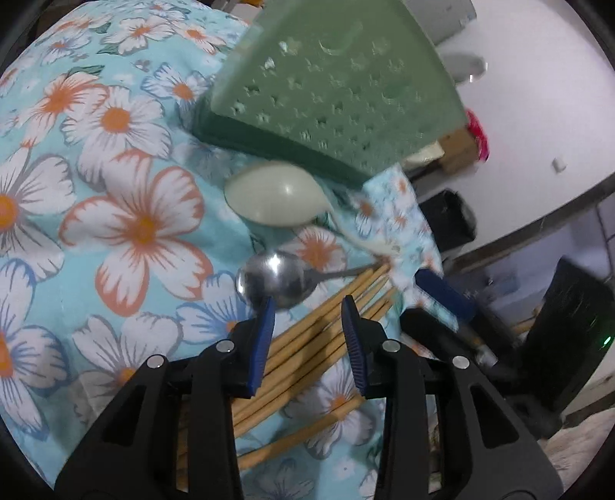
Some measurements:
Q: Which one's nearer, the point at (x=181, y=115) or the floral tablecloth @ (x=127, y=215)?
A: floral tablecloth @ (x=127, y=215)
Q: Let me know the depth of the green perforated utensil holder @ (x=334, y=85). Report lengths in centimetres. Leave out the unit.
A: 11.6
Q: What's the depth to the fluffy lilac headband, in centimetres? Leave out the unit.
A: Can't see any fluffy lilac headband.
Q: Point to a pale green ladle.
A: (x=277, y=198)
